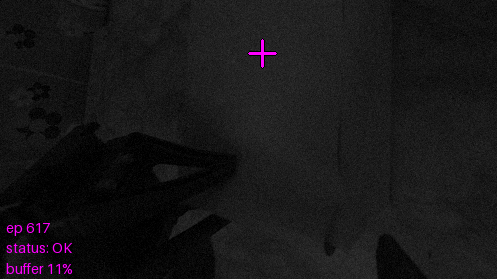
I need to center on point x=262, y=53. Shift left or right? left
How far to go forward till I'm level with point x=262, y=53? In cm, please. 8.6
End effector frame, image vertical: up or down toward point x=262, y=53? up
